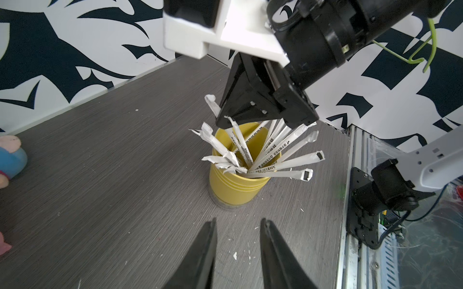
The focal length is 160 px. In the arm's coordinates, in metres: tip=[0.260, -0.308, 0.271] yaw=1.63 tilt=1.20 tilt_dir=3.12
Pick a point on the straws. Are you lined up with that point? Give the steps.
Straws: pixel (275, 147)
Spot straight below the gripper: (207, 269)
Gap right in the picture ≈ 0.082 m
Gap up in the picture ≈ 0.134 m
Picture right, in the arm's axes = (cos(yaw), sin(yaw)) = (cos(1.63), sin(1.63)) = (-0.059, 0.998)
Picture up, in the arm's axes = (-sin(yaw), cos(yaw)) = (-0.998, -0.059)
Move = gap right × picture right + gap up × picture up = 0.082 × (-0.059, 0.998) + 0.134 × (-0.998, -0.059) = (-0.139, 0.074) m
New position = tip + move = (0.260, -0.308) + (-0.139, 0.074) = (0.121, -0.234) m
Distance to move = √((-0.139)² + 0.074²) = 0.157 m
Lined up (within 0.02 m)? 0.157 ≥ 0.02, so no
